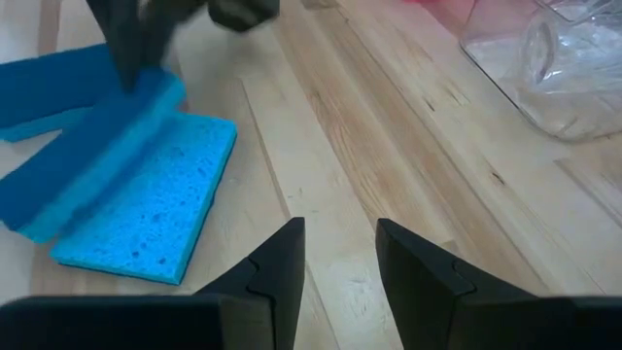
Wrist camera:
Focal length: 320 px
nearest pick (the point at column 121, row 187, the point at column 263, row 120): point at column 121, row 187
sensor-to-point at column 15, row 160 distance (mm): 203
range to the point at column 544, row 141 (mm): 247
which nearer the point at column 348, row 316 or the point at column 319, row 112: point at column 348, row 316
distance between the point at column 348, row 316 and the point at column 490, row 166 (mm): 152
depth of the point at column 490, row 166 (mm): 231
